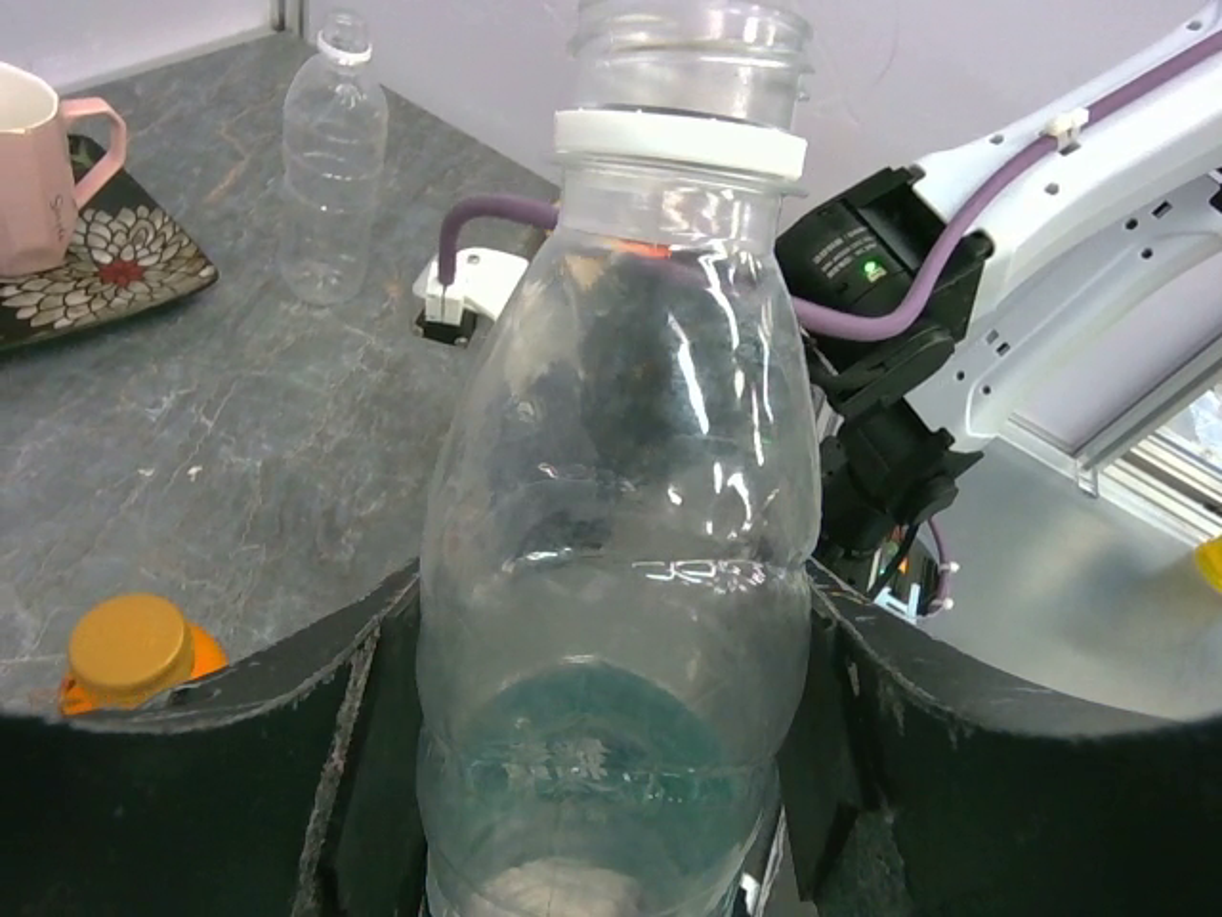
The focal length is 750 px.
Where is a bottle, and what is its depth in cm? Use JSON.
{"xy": [337, 113], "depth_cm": 46.7}
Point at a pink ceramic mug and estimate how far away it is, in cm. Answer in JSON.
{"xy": [41, 195], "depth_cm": 45.5}
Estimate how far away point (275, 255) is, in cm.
60.0
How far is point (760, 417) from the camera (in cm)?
8.5
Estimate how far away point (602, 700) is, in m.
0.08
